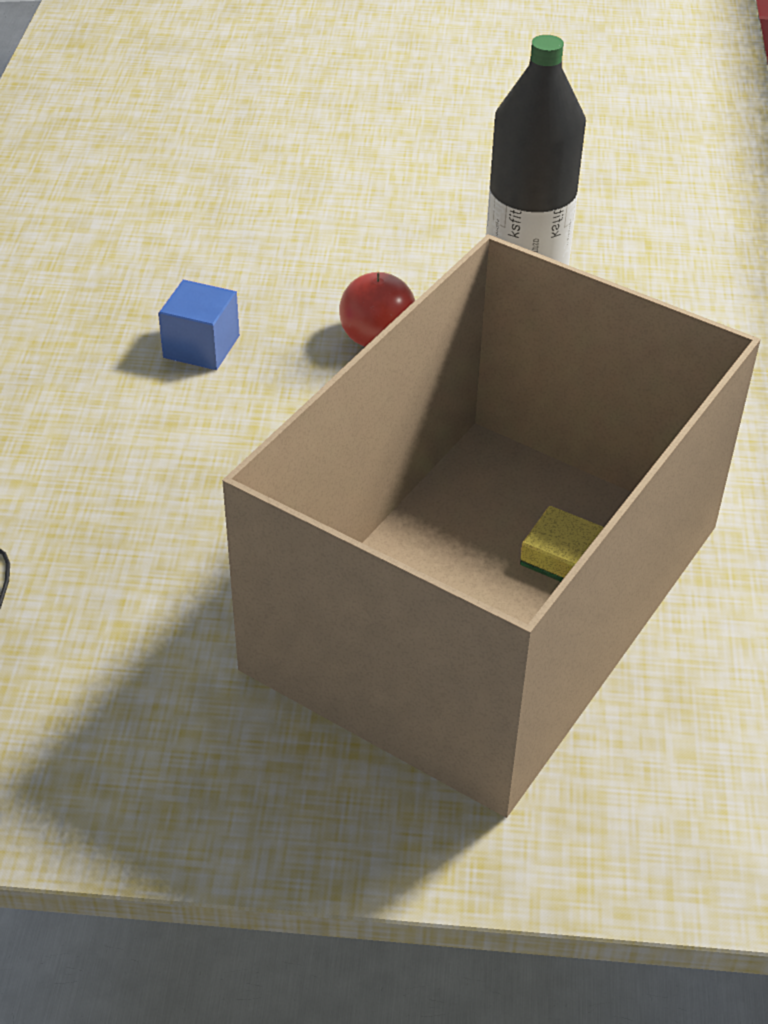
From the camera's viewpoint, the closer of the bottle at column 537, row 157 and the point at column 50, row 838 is the point at column 50, row 838.
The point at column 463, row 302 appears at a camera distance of 4.4 feet.
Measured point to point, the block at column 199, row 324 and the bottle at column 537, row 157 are 1.2 feet apart.
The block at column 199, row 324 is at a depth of 5.0 feet.
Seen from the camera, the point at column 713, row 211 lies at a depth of 5.8 feet.
